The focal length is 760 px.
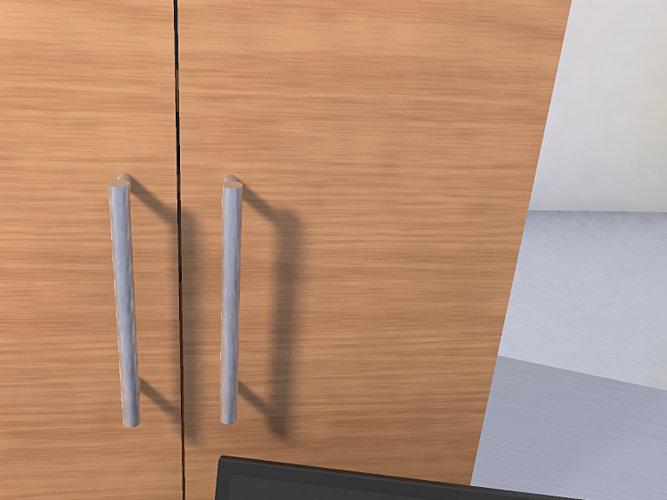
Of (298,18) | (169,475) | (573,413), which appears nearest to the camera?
(298,18)

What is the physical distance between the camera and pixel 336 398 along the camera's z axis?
1.746ft

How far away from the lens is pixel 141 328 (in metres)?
0.48

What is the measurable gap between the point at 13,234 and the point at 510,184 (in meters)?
0.30

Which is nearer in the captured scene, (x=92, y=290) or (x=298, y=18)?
(x=298, y=18)

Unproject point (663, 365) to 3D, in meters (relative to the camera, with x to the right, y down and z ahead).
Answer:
(0.973, 0.342, 2.264)

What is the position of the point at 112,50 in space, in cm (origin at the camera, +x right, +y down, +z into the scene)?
(-11.7, -10.6, 40.2)

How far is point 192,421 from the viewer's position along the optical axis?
1.717 ft

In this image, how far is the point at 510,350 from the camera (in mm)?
2271

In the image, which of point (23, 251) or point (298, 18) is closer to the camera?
point (298, 18)

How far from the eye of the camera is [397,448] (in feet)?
1.84

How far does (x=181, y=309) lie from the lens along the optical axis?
2.746ft

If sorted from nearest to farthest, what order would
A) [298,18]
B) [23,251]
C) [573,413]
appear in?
[298,18] → [23,251] → [573,413]

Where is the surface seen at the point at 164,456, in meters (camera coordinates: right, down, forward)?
(-0.118, 0.145, 0.534)

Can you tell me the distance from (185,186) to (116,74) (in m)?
0.07

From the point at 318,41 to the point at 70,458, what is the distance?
32.7 centimetres

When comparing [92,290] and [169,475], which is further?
[169,475]

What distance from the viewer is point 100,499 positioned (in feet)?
1.78

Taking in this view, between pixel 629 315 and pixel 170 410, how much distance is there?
227.0cm

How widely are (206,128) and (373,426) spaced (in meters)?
0.25

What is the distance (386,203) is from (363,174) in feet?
0.08

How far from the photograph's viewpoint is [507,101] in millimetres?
448

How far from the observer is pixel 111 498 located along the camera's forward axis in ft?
1.79
